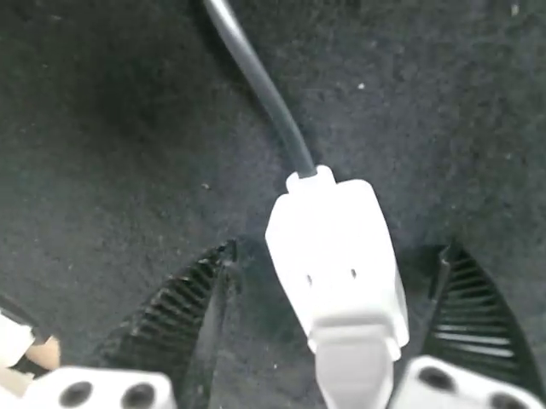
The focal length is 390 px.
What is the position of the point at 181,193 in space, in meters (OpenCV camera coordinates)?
(-0.026, -0.002, 0.116)

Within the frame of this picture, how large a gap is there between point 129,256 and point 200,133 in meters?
0.06

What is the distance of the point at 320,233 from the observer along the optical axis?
0.11 meters

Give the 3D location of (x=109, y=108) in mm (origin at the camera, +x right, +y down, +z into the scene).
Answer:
(-43, -24, 105)

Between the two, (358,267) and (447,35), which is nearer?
(447,35)

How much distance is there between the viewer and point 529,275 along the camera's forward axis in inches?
4.39

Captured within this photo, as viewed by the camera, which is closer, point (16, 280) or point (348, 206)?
point (348, 206)

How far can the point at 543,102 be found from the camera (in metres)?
0.09

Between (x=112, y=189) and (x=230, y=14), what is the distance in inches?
2.51

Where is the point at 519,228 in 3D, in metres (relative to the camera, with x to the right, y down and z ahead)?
(0.067, 0.008, 0.104)

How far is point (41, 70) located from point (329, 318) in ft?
0.34

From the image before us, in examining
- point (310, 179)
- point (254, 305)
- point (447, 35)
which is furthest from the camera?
point (254, 305)

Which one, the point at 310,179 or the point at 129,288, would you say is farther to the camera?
the point at 129,288

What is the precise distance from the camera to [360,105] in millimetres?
94

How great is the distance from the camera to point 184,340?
0.09m

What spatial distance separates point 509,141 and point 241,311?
0.323ft

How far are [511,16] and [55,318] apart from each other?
18.1 centimetres

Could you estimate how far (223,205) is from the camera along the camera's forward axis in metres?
0.12

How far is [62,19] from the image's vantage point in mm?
94

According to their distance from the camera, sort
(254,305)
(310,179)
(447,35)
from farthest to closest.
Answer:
(254,305), (310,179), (447,35)

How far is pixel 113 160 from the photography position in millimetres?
113

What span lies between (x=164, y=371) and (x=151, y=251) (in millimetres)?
58

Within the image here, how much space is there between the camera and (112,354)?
0.267 ft
